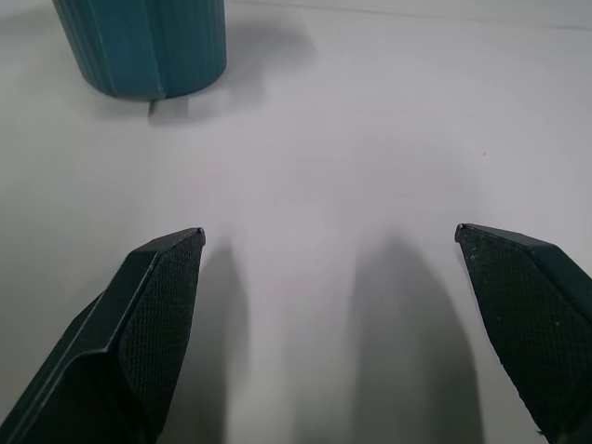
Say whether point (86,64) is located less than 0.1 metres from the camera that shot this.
No.
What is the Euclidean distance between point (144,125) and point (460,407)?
~15.0 centimetres.
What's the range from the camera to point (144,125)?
~15.5 centimetres.
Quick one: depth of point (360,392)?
~8.9 centimetres.
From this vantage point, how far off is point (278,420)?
~8.4 centimetres.
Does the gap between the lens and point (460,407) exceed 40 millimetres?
Yes.
